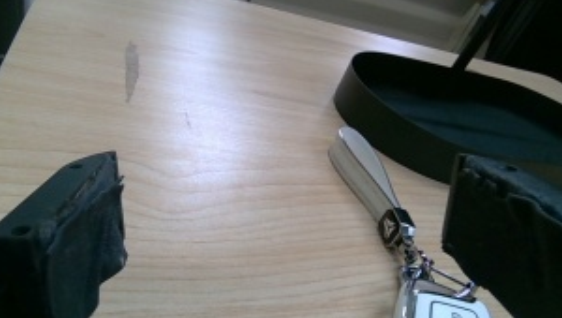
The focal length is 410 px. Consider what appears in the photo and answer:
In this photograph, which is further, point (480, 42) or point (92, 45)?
point (480, 42)

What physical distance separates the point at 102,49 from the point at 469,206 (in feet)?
0.86

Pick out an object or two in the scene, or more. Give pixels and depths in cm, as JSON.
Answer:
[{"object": "tray", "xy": [493, 128], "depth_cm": 41.5}]

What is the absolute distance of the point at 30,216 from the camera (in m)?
0.07

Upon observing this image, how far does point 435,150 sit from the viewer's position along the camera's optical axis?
27.9 centimetres

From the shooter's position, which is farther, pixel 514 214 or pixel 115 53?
pixel 115 53

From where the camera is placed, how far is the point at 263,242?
182 mm

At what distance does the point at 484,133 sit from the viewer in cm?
39.5

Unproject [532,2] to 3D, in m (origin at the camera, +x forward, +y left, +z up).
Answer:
(1.492, -0.864, 0.539)

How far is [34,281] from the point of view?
61 millimetres

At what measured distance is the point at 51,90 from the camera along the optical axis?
0.709 ft

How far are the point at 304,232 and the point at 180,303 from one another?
0.244ft

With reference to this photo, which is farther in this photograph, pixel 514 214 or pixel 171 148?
pixel 171 148

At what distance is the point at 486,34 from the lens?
39.2 centimetres

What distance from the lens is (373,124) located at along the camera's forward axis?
29.4 cm

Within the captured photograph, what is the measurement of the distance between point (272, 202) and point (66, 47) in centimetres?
17.8

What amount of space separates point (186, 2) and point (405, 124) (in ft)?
0.89

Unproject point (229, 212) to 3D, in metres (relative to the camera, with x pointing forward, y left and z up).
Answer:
(0.189, 0.024, -0.025)
